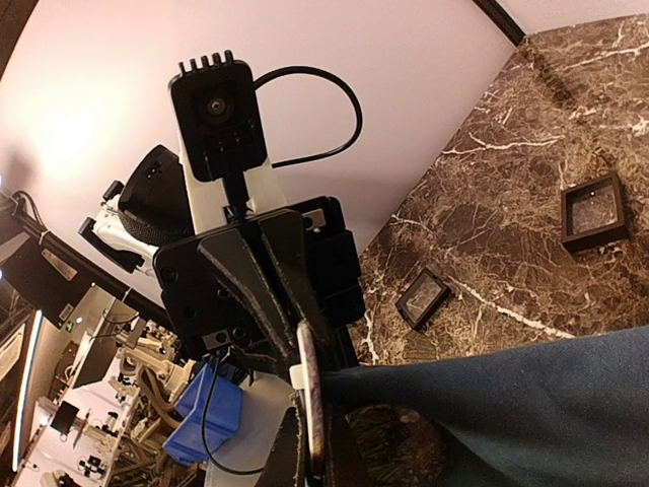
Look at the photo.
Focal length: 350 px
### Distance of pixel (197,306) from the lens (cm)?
16.1 cm.

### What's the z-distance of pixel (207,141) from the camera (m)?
0.139 m.

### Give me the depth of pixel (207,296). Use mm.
160 mm.

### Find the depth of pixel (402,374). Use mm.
95 mm.

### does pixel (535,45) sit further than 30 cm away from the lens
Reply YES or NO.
YES.

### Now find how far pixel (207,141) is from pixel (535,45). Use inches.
27.7 in.

